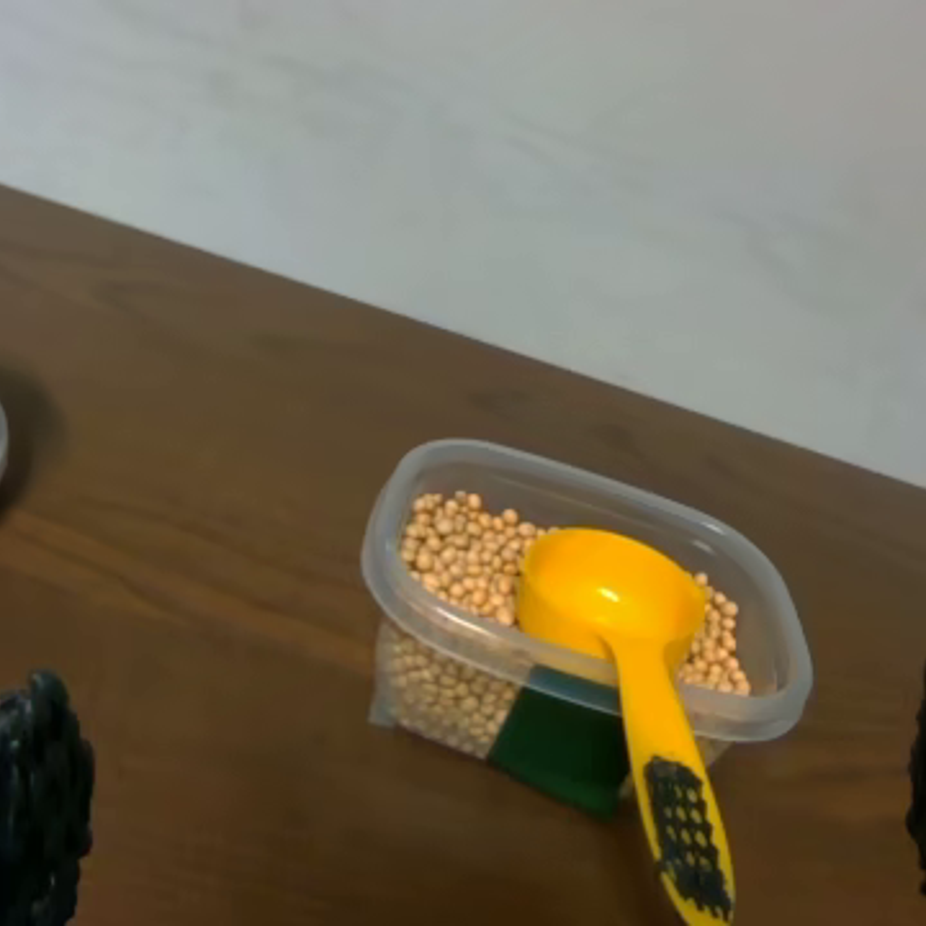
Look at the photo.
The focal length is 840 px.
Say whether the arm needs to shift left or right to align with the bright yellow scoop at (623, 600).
right
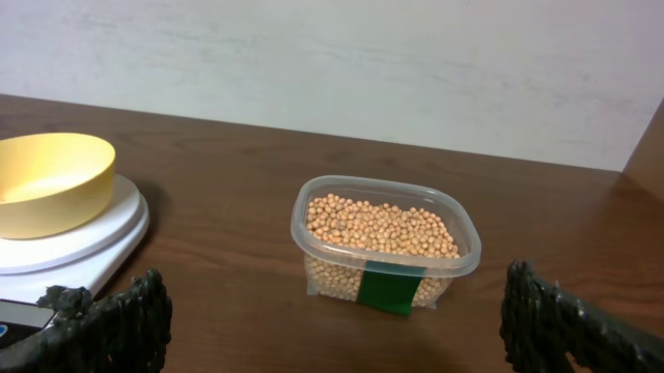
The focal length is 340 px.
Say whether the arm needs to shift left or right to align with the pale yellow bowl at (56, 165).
left
